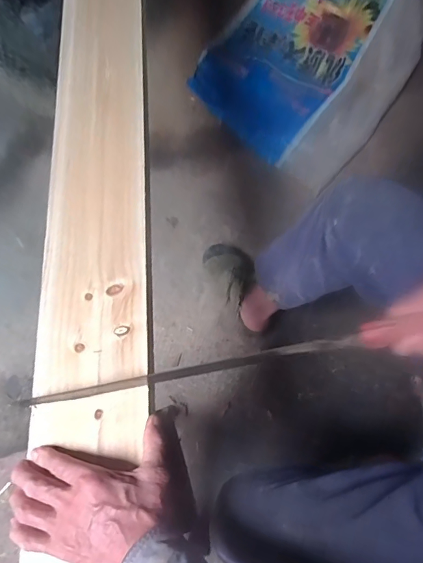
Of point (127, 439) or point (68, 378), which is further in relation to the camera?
point (68, 378)

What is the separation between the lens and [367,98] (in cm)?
116.9

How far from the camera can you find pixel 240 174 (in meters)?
1.191

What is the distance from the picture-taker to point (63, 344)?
461 mm

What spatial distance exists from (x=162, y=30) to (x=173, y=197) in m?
0.485

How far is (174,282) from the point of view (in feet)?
3.371

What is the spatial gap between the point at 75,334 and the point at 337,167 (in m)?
0.969

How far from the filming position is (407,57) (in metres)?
1.256

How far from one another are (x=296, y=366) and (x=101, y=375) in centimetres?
56.4

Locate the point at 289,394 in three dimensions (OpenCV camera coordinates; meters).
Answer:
(0.186, 0.273, 0.876)

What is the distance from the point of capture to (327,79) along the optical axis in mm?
1200

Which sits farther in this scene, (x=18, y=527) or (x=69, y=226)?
(x=69, y=226)

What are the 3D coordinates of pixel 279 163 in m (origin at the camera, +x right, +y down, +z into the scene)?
(0.210, -0.324, 1.214)

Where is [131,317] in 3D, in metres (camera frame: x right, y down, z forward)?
(-0.087, 0.047, 0.461)

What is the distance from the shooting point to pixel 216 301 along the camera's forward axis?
102.3 cm

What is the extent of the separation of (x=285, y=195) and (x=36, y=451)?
95.6 centimetres

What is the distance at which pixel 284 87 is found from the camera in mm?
1249

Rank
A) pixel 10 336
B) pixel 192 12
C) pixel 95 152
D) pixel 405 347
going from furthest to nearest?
pixel 192 12 → pixel 10 336 → pixel 95 152 → pixel 405 347

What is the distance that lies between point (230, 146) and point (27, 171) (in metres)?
0.550

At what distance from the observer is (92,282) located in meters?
0.497

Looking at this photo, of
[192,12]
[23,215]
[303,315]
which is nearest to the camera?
[303,315]

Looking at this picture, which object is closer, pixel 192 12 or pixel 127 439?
pixel 127 439

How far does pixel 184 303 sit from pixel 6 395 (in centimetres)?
46.6
